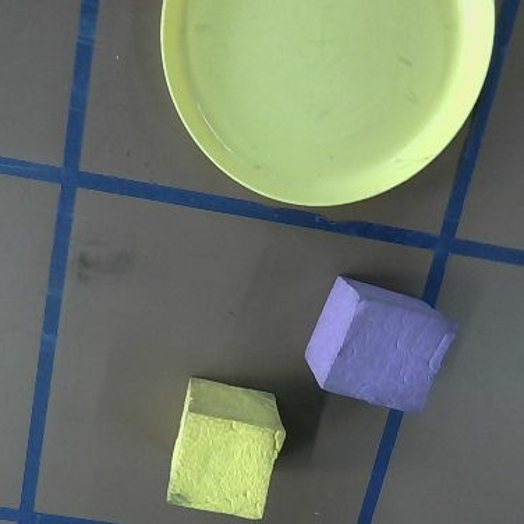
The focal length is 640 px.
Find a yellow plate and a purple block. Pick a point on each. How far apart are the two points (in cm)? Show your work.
Yellow plate: at (317, 101), depth ≈ 37.8 cm
Purple block: at (378, 344), depth ≈ 36.2 cm
Offset across the image ≈ 14.6 cm
Depth offset = 37.8 - 36.2 = 1.6 cm
Straight-line distance = sqrt(offset across the image^2 + depth offset^2) = sqrt(14.6^2 + 1.6^2) = 14.7 cm
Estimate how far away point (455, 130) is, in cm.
36.8
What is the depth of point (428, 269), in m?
0.409
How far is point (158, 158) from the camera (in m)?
0.387
